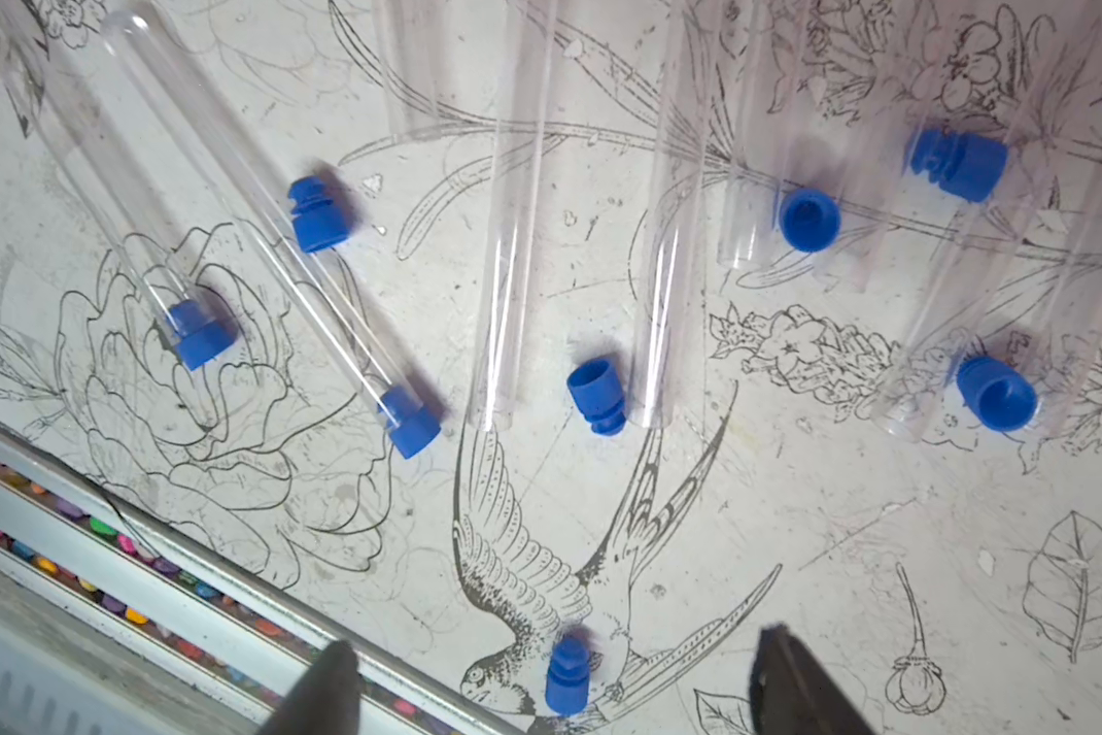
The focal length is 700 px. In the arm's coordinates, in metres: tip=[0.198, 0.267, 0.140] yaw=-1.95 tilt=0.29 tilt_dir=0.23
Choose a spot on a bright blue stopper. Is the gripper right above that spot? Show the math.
Bright blue stopper: at (593, 382)
Going straight down, the gripper lands at: (634, 360)
Error right in the picture ≈ -0.012 m
Error up in the picture ≈ -0.003 m
Picture right, in the arm's axes = (cos(yaw), sin(yaw)) = (cos(-1.95), sin(-1.95)) = (-0.370, -0.929)
Picture up, in the arm's axes = (-sin(yaw), cos(yaw)) = (0.929, -0.370)
Move = error right × picture right + error up × picture up = -0.012 × (-0.370, -0.929) + (-0.003) × (0.929, -0.370) = (0.002, 0.012) m
New position = tip + move = (0.198, 0.267) + (0.002, 0.012) = (0.200, 0.279) m
Length of the move = √(0.002² + 0.012²) = 0.012 m
Lined up (within 0.02 m)? 0.012 < 0.02, so yes
